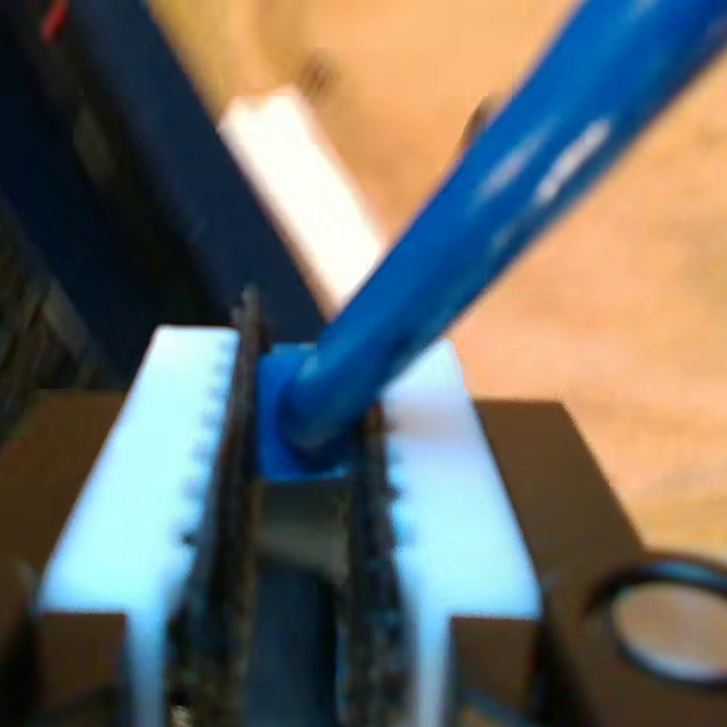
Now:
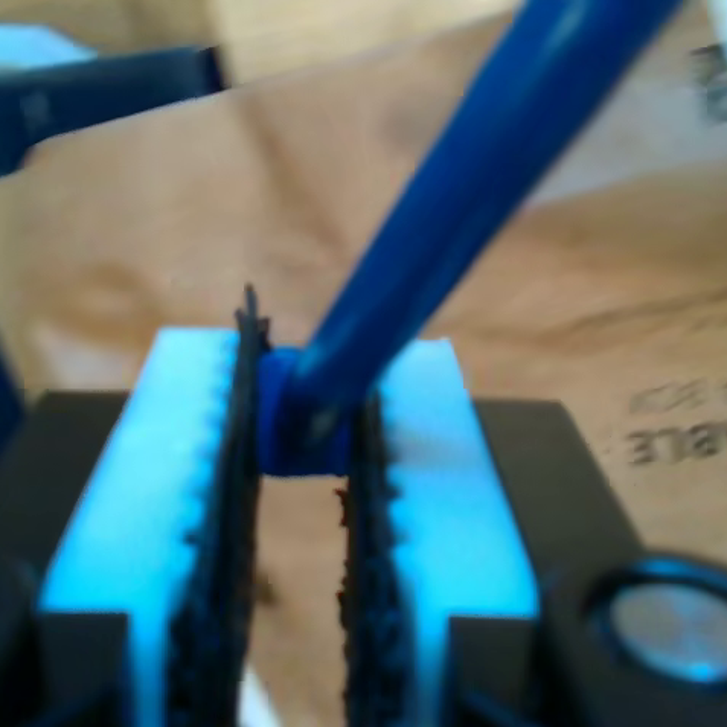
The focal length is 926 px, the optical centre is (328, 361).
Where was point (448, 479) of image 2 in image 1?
moved
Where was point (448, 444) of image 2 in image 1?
moved
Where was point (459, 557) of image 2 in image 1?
moved
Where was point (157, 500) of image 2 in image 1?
moved
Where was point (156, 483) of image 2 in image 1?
moved
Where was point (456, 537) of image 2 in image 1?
moved
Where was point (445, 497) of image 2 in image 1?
moved
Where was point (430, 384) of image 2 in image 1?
moved
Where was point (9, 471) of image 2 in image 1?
on the gripper
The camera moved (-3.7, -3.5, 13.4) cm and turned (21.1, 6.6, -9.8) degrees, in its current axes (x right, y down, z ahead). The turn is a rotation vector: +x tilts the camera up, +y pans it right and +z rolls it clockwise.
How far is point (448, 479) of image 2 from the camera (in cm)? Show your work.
Same point in image 1: it moved, so can't triangulate
Estimated depth ≈ 8.3 cm
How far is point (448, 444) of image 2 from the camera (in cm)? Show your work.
Same point in image 1: it moved, so can't triangulate
Estimated depth ≈ 8.8 cm
